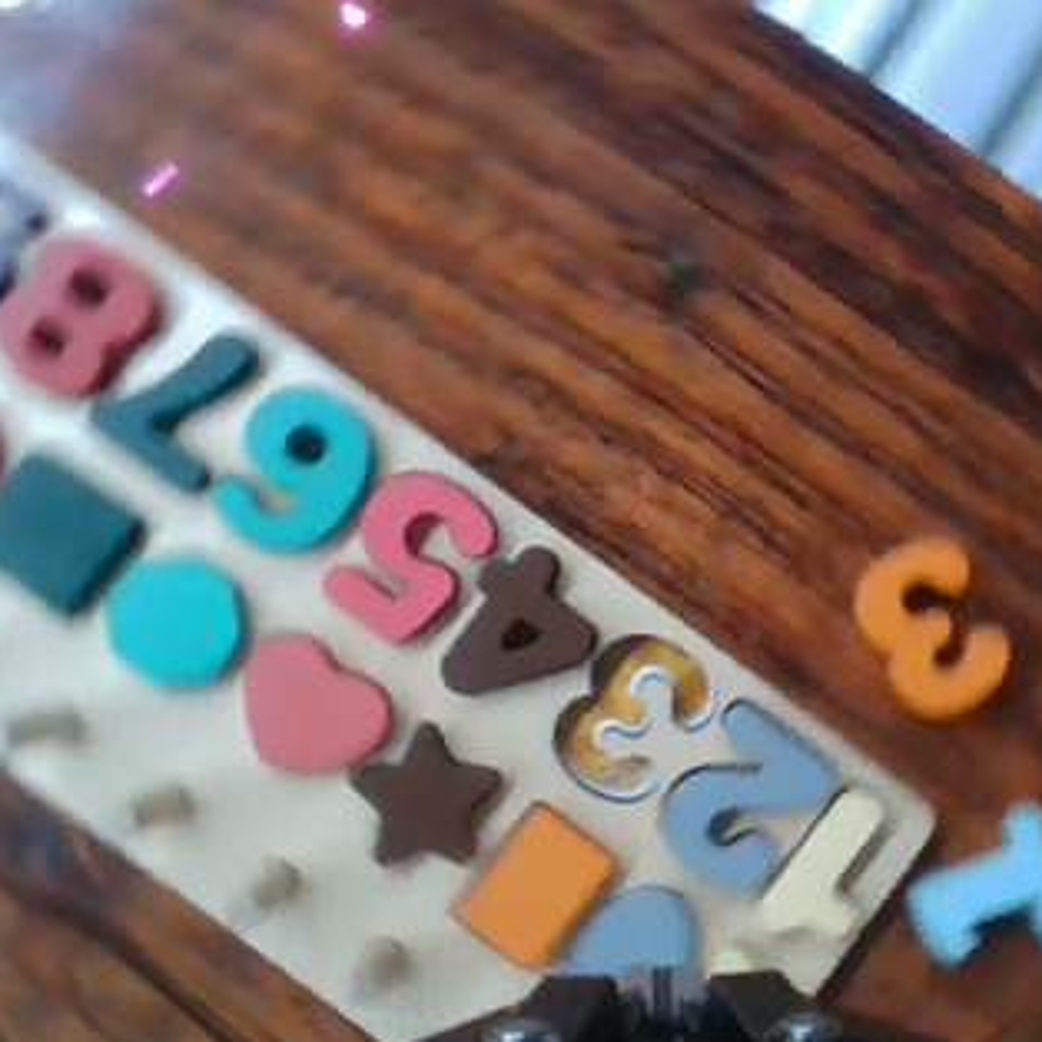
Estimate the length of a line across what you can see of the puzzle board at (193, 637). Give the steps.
Physical size ≈ 14.2 cm
Endpoints: (68, 810), (370, 394)
Size in pixels = √((370 - 68)² + (810 - 394)²) = 514 px
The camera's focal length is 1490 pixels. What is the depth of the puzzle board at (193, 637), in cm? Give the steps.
Distance from the camera = focal length · physical size / size in pixels = 1490 · 14.2 / 514 = 41.2 cm
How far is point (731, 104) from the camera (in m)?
0.428
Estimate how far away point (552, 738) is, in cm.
42.0
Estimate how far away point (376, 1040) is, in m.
0.428
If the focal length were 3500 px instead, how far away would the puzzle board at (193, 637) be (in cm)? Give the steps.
Distance from the camera = focal length · physical size / size in pixels = 3500 · 14.2 / 514 = 96.7 cm
